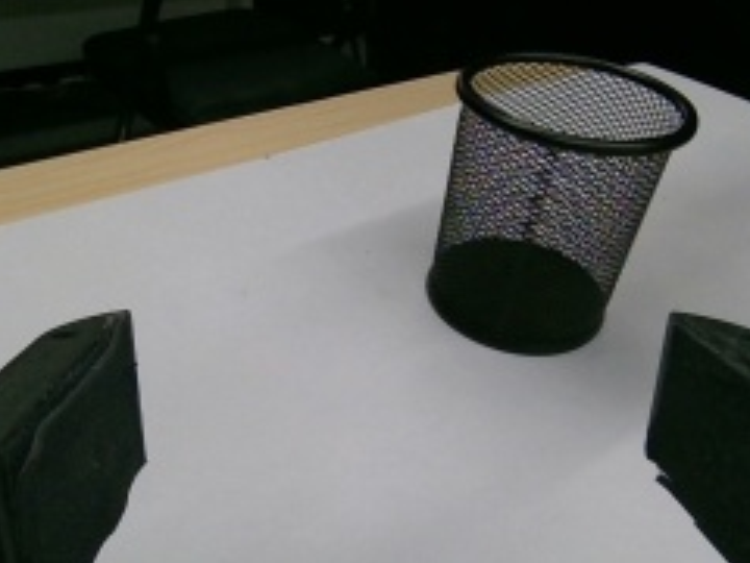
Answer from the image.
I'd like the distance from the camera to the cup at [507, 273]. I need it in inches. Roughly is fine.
About 11in
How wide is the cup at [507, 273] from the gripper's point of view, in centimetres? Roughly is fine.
About 8cm
